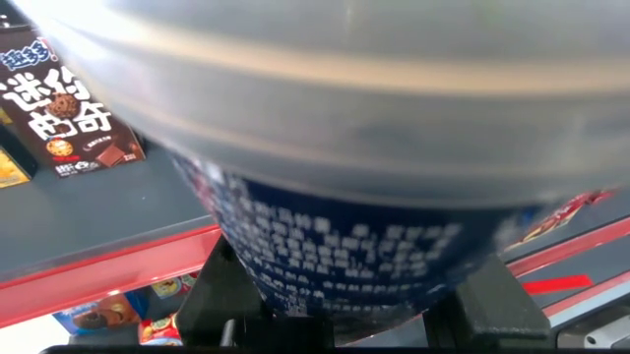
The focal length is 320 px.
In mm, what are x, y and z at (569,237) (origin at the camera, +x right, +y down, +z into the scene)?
(616, 135, 773)

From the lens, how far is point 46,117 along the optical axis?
29.2cm

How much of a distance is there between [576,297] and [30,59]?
1.255m

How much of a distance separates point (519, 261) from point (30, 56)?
2.857 ft

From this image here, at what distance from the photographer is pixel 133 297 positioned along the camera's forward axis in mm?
563

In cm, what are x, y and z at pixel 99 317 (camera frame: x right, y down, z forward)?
(-39.0, 24.6, 58.2)

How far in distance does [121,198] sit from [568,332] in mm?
484

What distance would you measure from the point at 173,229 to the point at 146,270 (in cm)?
4.4

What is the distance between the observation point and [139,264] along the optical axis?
28.7 cm

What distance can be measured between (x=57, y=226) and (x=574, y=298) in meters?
1.195

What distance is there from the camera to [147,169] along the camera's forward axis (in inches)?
13.78

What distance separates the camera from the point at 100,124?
1.028ft

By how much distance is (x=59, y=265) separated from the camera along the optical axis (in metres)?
0.273

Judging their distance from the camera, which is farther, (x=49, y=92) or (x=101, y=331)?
(x=101, y=331)

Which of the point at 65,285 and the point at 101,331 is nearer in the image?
the point at 65,285

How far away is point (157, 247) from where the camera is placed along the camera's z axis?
28.7 centimetres

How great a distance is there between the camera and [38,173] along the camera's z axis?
1.124 feet

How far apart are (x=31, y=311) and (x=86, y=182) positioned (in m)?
0.127

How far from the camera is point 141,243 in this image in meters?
0.287

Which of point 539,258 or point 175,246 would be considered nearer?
point 175,246

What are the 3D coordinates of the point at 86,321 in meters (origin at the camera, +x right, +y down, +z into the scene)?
(-0.413, 0.252, 0.580)
